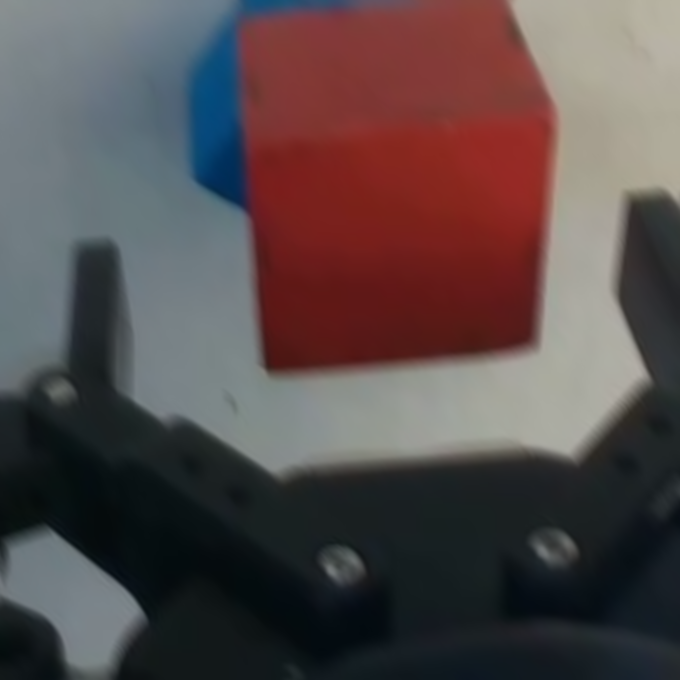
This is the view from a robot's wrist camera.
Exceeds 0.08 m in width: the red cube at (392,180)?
No.
